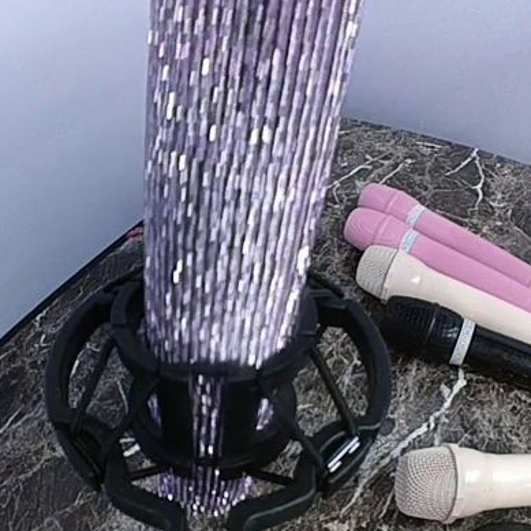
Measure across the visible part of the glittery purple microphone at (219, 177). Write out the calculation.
Actual size ≈ 3.4 cm
Opposite edges: (146, 175), (326, 181)
Size in the image = sqrt((326 - 146)^2 + (181 - 175)^2) = 180 px
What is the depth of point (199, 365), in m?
0.104
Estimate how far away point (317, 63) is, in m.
0.069
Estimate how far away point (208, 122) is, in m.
0.074
